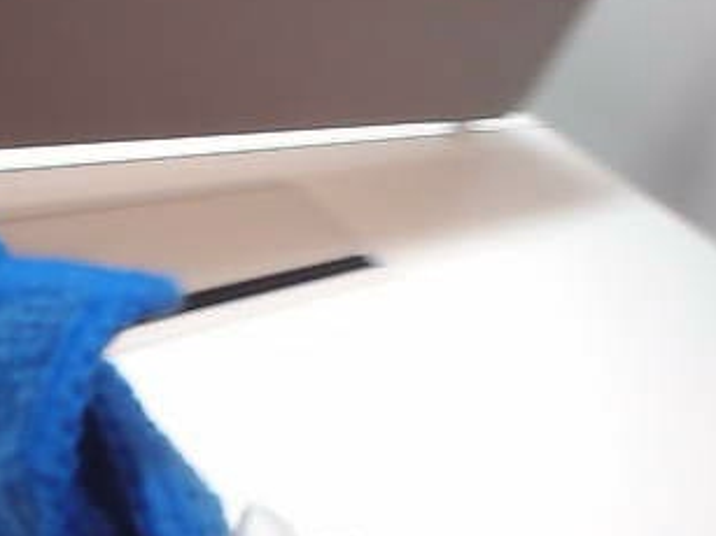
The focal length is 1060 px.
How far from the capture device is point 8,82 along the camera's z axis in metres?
0.539

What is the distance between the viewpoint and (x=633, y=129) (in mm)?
1191

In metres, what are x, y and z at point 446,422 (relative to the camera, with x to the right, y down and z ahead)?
(0.048, 0.084, 0.582)

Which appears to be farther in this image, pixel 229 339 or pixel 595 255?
pixel 595 255

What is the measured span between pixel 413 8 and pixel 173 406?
415 mm

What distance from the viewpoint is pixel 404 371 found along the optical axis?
1.993ft

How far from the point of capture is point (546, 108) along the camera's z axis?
1.253 meters

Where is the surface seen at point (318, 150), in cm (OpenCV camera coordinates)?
(-3.1, -9.3, 82.9)

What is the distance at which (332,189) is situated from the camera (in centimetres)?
77.5

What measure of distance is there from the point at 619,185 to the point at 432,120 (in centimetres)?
29.1

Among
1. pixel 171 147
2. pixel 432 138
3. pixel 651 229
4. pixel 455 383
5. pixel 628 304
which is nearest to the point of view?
pixel 455 383

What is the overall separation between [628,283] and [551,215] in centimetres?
9.8

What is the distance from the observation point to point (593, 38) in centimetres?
120.7

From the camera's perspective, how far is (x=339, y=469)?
1.656ft

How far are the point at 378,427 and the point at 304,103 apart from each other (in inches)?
11.88

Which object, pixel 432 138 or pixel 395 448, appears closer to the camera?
pixel 395 448

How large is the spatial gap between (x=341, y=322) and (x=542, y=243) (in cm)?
30.8

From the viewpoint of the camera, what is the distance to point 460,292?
0.728 meters

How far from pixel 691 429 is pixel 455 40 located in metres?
0.357

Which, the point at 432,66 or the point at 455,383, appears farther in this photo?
the point at 432,66

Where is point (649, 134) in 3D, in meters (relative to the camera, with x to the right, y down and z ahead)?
(0.319, -0.148, 1.179)

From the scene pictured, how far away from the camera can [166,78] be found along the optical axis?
631 millimetres

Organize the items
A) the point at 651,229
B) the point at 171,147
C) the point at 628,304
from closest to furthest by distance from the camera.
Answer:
1. the point at 171,147
2. the point at 628,304
3. the point at 651,229
